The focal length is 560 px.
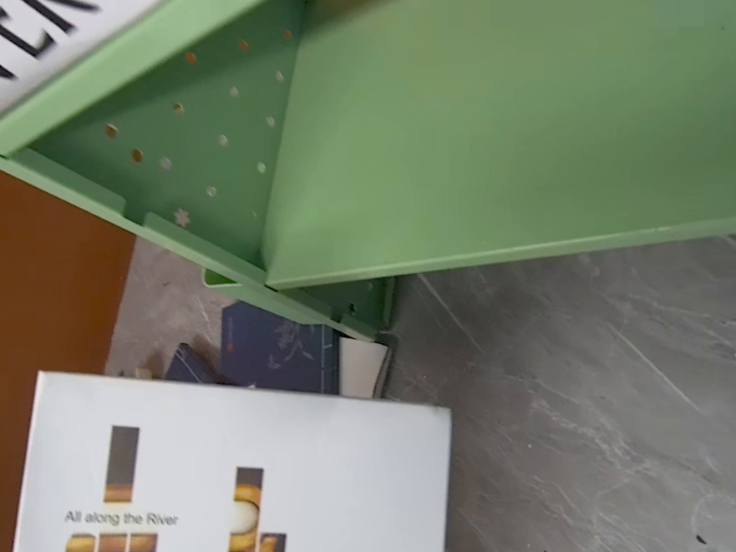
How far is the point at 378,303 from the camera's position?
41.8 centimetres

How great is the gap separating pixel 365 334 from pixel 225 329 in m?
0.17

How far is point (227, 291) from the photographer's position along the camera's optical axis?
0.39 meters

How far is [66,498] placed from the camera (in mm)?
208

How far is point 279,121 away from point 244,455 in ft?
0.69

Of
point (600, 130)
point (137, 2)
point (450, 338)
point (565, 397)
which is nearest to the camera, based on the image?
point (137, 2)

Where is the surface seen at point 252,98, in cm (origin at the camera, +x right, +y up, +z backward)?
(-7.0, 9.8, -34.8)

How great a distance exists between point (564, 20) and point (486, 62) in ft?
0.12

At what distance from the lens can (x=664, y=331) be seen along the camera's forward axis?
0.997 ft

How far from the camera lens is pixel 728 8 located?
0.21m

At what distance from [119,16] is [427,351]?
0.958 feet

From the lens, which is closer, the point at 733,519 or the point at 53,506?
the point at 53,506

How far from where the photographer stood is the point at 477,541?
32.5 centimetres

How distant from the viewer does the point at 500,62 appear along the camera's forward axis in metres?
0.27

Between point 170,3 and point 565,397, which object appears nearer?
point 170,3

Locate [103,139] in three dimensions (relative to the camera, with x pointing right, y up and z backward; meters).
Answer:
(-0.124, 0.058, -0.268)

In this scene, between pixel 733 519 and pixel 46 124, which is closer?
pixel 46 124

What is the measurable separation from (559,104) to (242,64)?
192mm

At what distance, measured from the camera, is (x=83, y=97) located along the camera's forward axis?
0.585ft

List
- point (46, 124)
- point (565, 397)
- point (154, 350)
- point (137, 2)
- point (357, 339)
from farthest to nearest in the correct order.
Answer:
point (154, 350)
point (357, 339)
point (565, 397)
point (46, 124)
point (137, 2)

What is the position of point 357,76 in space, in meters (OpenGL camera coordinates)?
(-0.007, 0.106, -0.336)

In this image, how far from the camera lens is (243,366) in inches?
19.08

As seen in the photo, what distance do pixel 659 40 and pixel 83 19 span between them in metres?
0.20
